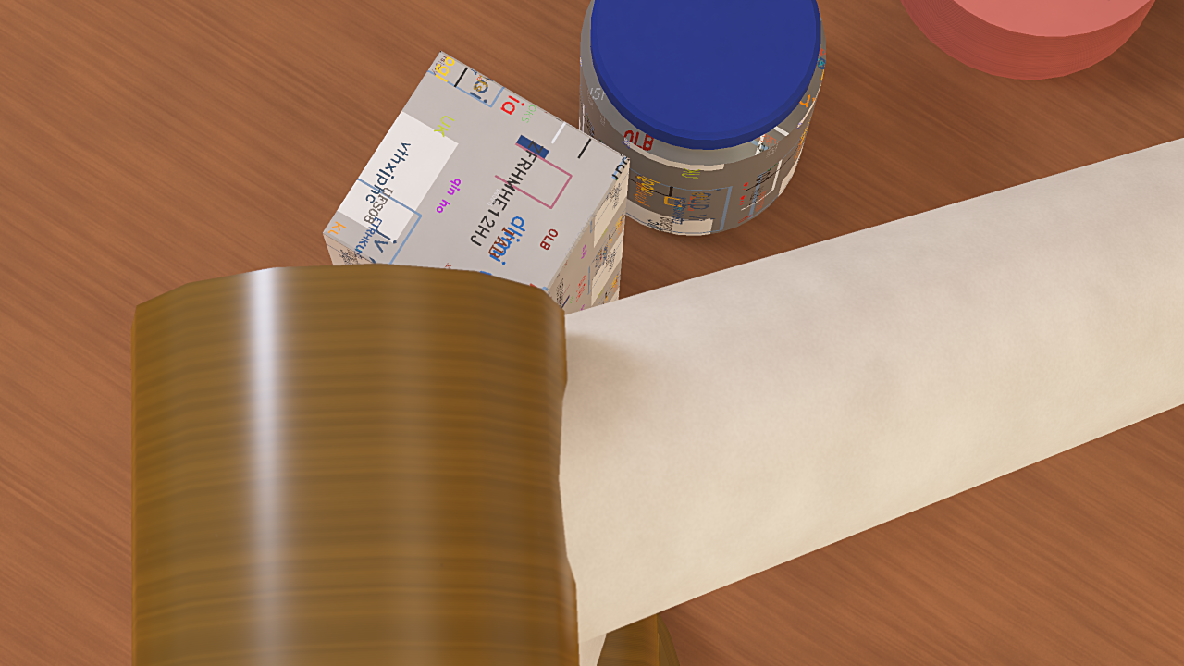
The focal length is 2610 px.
Looking through the camera, the jar located at [701, 103] is about 881 millimetres away.
Looking through the camera, pixel [975, 406] is about 654 millimetres away.
Looking through the camera, pixel [647, 65] is about 884 millimetres away.
Looking through the camera, pixel [1149, 57] is about 1008 millimetres away.
Looking through the camera, pixel [414, 235] is about 799 millimetres away.
Looking through the camera, pixel [446, 475] is about 535 millimetres away.
Measured from the camera, pixel [55, 610] is 953 millimetres away.
The z-distance from the camera to pixel [214, 443] is 538 millimetres.
